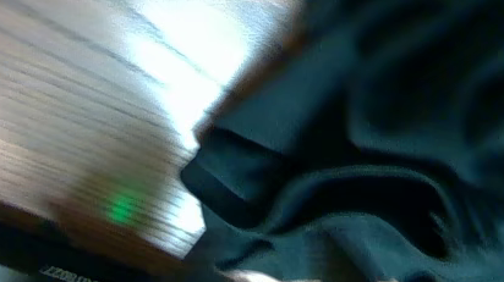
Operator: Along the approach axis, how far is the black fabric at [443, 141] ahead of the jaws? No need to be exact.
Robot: 8 centimeters.
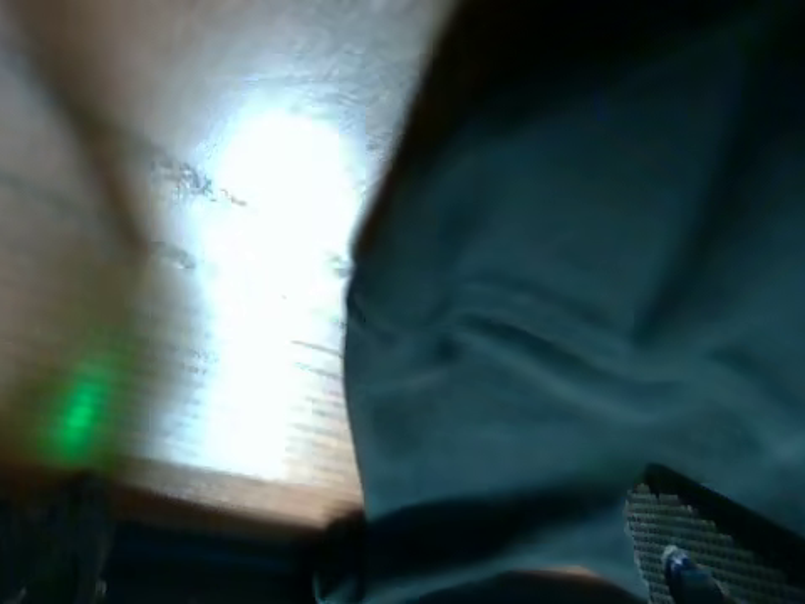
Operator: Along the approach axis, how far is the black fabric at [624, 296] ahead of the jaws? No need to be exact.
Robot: 3 centimeters.
